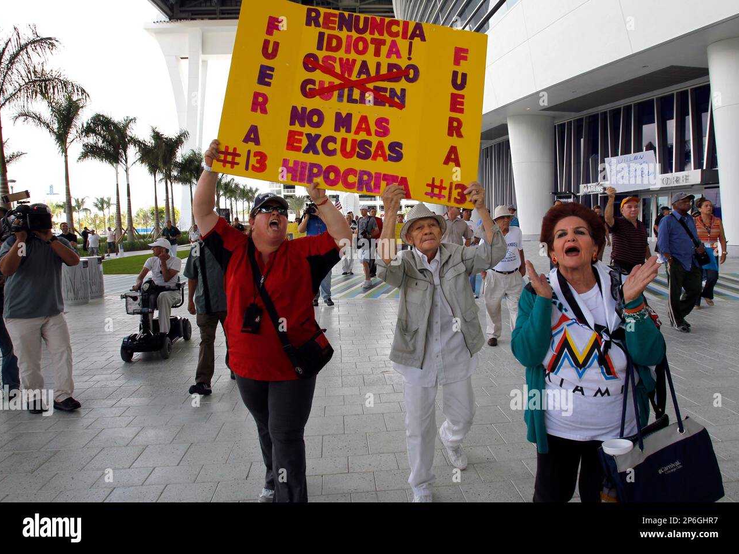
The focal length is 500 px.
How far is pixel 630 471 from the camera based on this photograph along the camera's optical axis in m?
1.92

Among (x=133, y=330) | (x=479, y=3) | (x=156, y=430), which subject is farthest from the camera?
(x=479, y=3)

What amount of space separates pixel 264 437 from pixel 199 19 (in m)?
82.3

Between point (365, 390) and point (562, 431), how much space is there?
3367mm

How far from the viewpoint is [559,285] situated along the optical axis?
7.60 feet

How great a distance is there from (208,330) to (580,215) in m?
4.23

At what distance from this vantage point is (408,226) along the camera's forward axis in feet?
11.4

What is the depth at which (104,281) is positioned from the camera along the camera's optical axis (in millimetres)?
17170

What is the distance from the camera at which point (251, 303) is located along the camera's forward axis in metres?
2.81

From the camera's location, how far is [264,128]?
128 inches

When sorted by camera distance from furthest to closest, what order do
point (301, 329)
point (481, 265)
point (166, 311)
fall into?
point (166, 311) → point (481, 265) → point (301, 329)

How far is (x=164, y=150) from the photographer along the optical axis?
43621 millimetres

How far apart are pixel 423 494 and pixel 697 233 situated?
7539 mm

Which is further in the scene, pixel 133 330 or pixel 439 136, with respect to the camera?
pixel 133 330

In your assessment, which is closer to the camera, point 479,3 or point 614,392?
point 614,392

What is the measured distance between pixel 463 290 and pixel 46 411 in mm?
4318

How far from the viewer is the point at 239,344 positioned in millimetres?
2831

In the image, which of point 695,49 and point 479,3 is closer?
point 695,49

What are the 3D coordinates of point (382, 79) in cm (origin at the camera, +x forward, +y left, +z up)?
(340, -9, 133)

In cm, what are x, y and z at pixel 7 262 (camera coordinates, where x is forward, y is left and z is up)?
(463, 332, 14)

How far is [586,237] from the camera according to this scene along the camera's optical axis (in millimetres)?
2309

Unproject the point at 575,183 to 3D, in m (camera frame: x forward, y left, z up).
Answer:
(34.67, -14.15, 6.44)

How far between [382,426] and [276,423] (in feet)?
6.09
